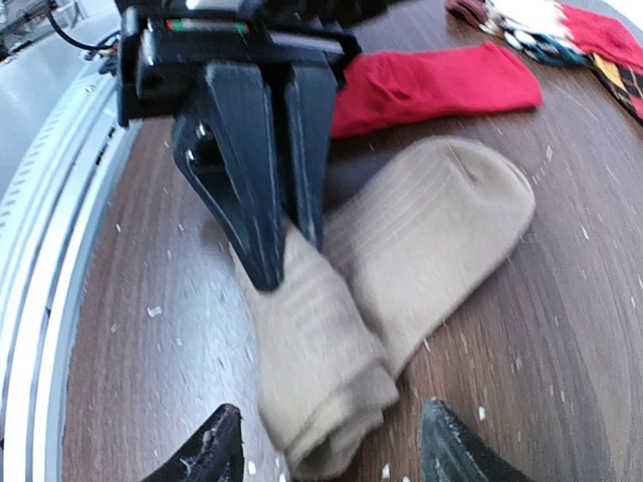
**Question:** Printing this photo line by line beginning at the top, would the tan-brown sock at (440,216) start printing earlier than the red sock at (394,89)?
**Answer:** No

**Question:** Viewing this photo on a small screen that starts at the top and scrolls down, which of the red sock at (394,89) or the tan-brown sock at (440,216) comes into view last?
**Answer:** The tan-brown sock

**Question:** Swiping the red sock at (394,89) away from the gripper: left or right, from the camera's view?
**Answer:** Right

